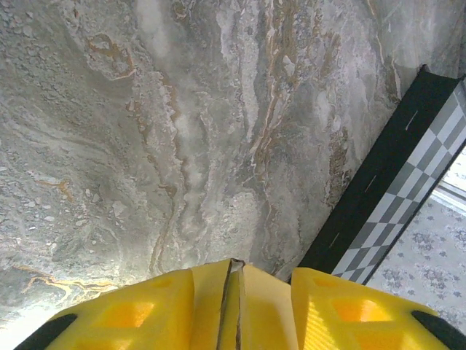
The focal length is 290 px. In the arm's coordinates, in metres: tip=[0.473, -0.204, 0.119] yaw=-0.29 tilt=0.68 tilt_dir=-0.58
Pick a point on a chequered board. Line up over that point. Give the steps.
Chequered board: pixel (444, 138)
Spot straight below the gripper: (233, 274)
Offset right in the image: about 0.348 m
Offset up in the image: about -0.083 m (measured parallel to the ground, though from here the point appears above the landing spot)
Image right, in the arm's axes = (cos(yaw), sin(yaw)) = (cos(-0.29), sin(-0.29)) = (0.958, -0.286)
Image up, in the arm's axes = (-sin(yaw), cos(yaw)) = (0.286, 0.958)
Move = offset right * image right + offset up * image up = 0.348 * (0.958, -0.286) + (-0.083) * (0.286, 0.958) = (0.310, -0.179) m
Goal = tip + move = (0.473, -0.204) + (0.310, -0.179) = (0.783, -0.383) m
Distance to move = sqrt(0.310^2 + (-0.179)^2) = 0.358 m
Lined up to begin with (within 0.02 m)? 0.358 >= 0.02, so no
